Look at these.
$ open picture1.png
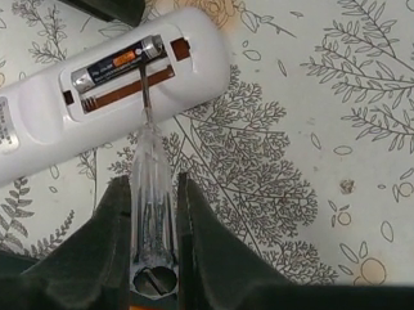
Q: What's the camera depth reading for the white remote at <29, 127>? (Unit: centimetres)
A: 23cm
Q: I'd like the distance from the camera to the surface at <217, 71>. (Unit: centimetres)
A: 22cm
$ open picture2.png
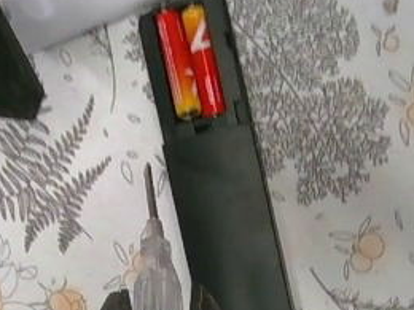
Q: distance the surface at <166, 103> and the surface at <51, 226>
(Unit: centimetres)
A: 8cm
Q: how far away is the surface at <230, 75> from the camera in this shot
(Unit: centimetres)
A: 25cm
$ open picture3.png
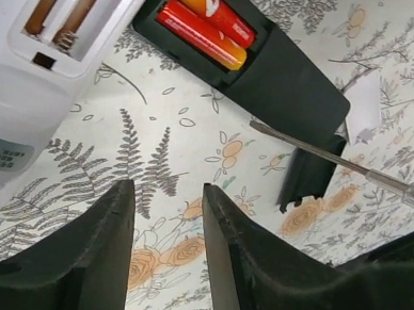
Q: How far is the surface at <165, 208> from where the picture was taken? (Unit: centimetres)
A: 23cm
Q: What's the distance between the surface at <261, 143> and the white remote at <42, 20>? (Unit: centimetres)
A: 15cm
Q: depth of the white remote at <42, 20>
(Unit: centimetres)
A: 12cm
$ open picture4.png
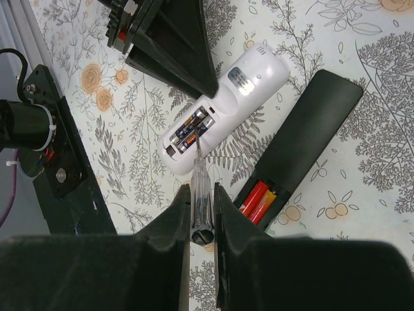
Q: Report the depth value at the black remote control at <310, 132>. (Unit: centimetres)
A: 20cm
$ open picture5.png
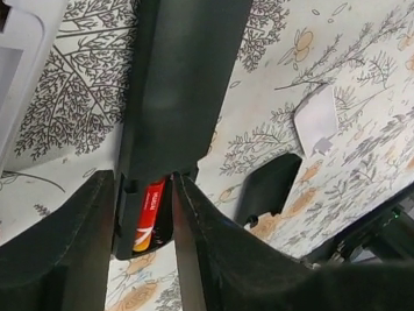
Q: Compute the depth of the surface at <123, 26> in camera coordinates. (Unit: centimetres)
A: 13cm
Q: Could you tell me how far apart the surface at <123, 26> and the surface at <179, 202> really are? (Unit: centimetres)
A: 5cm
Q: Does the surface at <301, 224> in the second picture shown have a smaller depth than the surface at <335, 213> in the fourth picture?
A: No
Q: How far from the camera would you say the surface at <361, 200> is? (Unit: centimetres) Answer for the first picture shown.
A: 22cm
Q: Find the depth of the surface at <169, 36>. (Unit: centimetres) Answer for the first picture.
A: 22cm
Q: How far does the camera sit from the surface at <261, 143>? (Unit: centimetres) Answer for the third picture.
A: 25cm
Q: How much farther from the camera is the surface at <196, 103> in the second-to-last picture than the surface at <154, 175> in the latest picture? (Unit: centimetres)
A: 6cm
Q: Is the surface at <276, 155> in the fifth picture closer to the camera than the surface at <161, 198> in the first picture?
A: No
